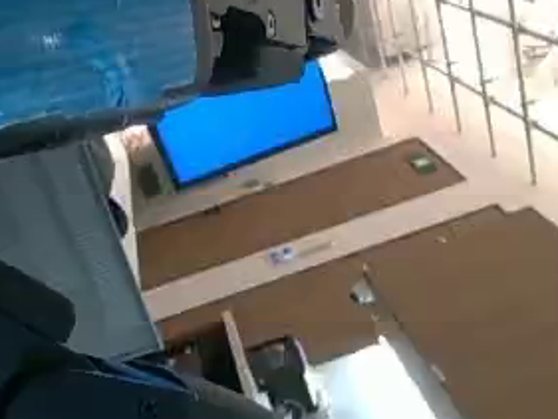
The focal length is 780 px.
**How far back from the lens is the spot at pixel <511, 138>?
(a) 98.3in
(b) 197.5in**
(b) 197.5in

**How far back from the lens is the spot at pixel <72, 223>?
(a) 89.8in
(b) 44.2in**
(b) 44.2in

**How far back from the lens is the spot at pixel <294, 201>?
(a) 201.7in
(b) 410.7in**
(a) 201.7in

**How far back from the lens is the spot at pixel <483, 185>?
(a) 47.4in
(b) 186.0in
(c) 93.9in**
(b) 186.0in

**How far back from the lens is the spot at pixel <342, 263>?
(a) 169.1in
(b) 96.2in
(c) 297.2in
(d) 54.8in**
(a) 169.1in

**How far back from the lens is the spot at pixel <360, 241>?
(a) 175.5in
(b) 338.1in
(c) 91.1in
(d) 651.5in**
(a) 175.5in

